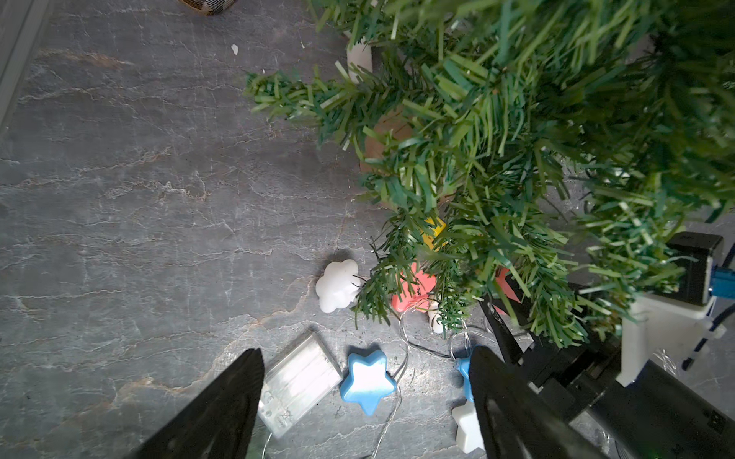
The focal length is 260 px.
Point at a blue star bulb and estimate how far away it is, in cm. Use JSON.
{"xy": [368, 383], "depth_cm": 27.4}
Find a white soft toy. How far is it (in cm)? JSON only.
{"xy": [338, 285], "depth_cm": 25.6}
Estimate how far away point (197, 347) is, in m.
0.243
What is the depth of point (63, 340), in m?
0.217
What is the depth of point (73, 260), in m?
0.223
